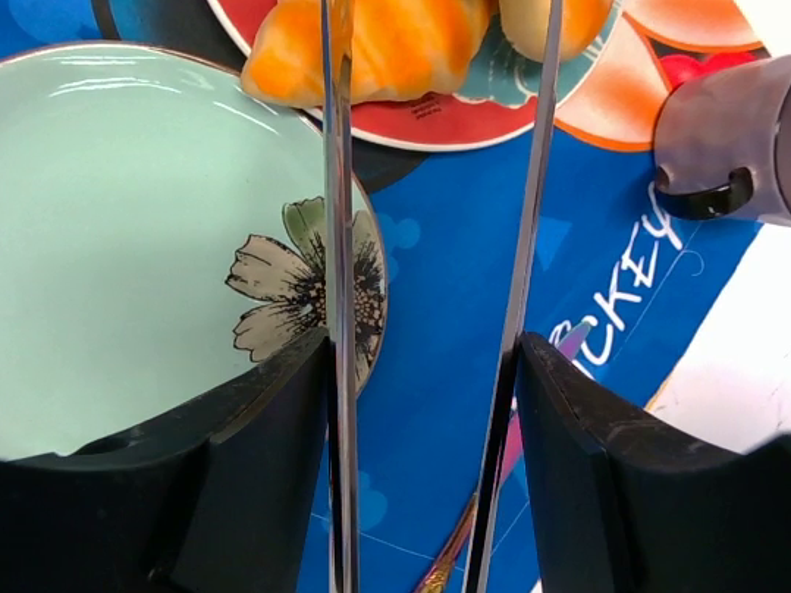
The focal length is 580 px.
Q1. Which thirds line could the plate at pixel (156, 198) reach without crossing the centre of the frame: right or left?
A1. Left

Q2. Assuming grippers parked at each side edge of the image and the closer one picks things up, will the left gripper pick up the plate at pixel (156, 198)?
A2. Yes

